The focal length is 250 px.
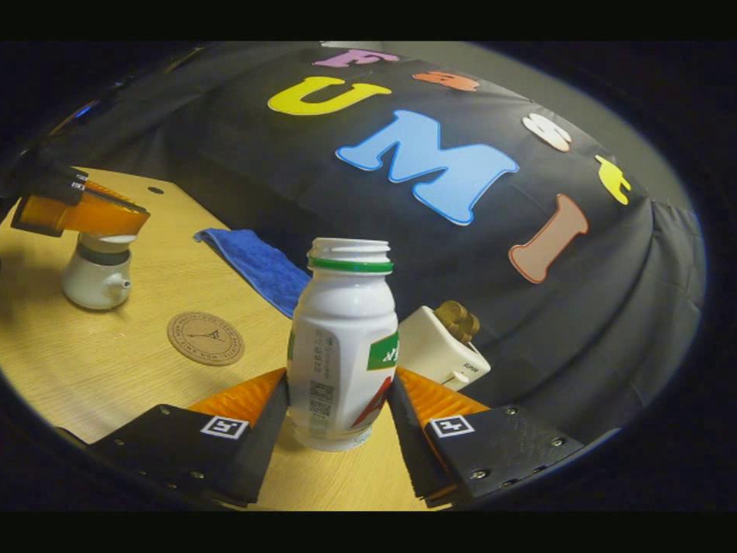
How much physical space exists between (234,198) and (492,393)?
0.875m

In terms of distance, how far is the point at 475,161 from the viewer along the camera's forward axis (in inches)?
19.08

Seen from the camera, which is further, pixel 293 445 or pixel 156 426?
pixel 293 445

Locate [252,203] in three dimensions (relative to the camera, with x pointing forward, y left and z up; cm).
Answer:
(57.0, 28.5, 21.7)

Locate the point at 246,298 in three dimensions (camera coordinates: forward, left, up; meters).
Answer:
(0.320, 0.167, -0.032)

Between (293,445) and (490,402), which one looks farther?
(490,402)

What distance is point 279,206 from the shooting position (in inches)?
22.08

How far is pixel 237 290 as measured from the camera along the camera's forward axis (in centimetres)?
32.0

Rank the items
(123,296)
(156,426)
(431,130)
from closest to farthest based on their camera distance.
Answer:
(156,426) < (123,296) < (431,130)

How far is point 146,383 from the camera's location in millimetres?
113

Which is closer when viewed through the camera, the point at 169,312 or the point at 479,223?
the point at 169,312

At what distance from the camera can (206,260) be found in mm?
326

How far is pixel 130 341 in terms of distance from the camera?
12.9cm

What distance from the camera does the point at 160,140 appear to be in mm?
507

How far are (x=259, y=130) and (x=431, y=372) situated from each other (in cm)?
75.4

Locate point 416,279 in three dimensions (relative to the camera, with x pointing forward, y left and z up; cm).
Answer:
(53.0, -10.2, -0.6)

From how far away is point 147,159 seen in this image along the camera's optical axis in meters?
0.503

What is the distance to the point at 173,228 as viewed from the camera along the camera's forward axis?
32.9 centimetres

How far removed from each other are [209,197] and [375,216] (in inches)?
18.57

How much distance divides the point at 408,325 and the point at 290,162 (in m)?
0.501

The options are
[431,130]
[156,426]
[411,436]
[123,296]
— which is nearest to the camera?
[156,426]

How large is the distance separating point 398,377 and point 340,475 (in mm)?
144

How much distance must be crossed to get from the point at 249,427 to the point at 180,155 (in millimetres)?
897
